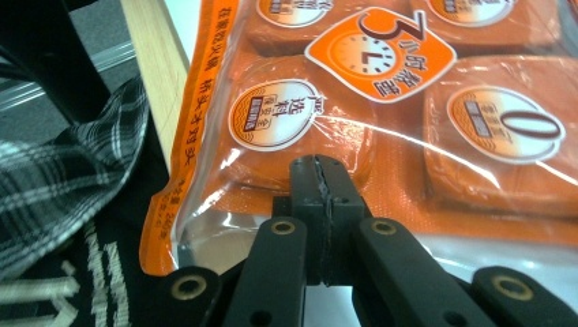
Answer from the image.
Estimate how far the bag seen at (381, 87) lies from the plaid garment seen at (62, 169) in the physical scene. In centimetres, please. Use a full sentence. -> The real-world distance between the plaid garment seen at (62, 169) and the bag seen at (381, 87) is approximately 21.6 centimetres.
Estimate how far the spot at (30, 233) lies from the spot at (181, 123) in the physical scene. In centimetres, please. Use a full sentence. -> The real-world distance between the spot at (181, 123) and the spot at (30, 233) is approximately 12.0 centimetres.
Estimate how far the spot at (517, 130) lies from the spot at (171, 97) in the physical scene. In centimetres, please. Use a full sentence. -> The real-world distance between the spot at (171, 97) and the spot at (517, 130) is approximately 16.5 centimetres.
Estimate how far the spot at (40, 192) lies from the spot at (60, 279) in the physical scene. In centimetres, please. Use a full sentence. -> The real-world distance between the spot at (60, 279) and the spot at (40, 192) is approximately 5.6 centimetres.
I'd like to know which is nearer the camera: the plaid garment seen at (62, 169) or the bag seen at (381, 87). Use a full sentence. -> Weighing the plaid garment seen at (62, 169) against the bag seen at (381, 87) for camera distance, the nearer is the bag.
How far into the scene is the spot at (171, 97), counting from the camera? In centimetres, please. Use a full sentence. -> The camera sees the spot at (171, 97) at a depth of 16.9 centimetres.
